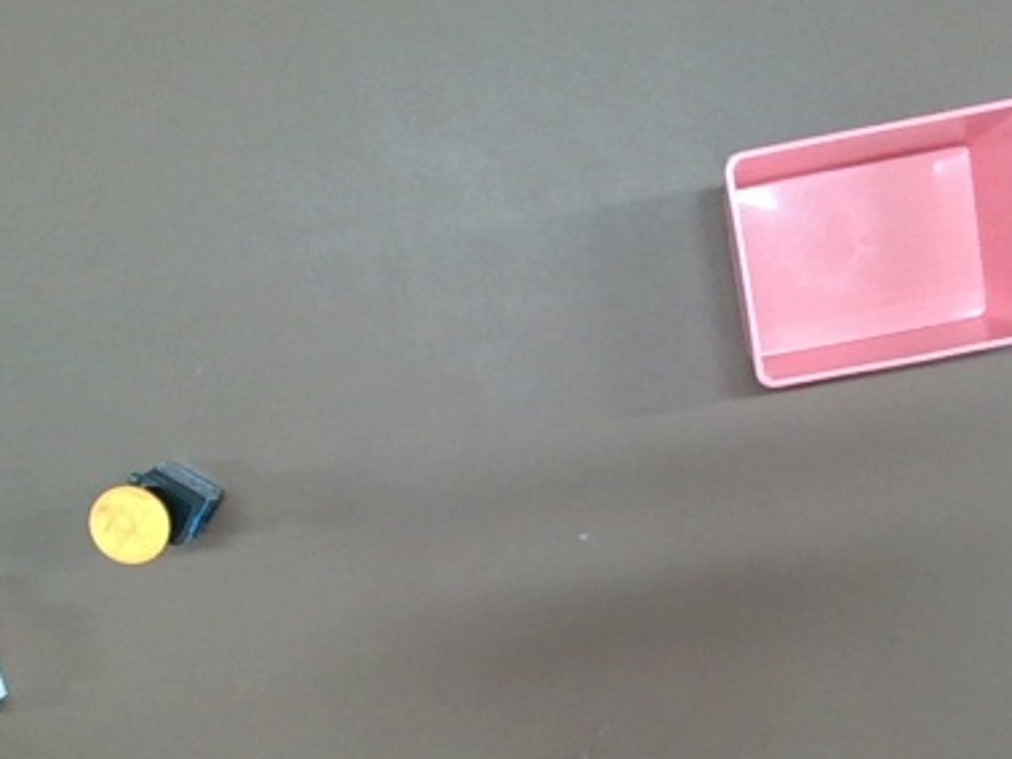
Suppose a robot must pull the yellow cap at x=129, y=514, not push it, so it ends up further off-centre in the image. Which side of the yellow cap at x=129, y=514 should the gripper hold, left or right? left
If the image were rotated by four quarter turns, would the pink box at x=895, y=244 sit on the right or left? right
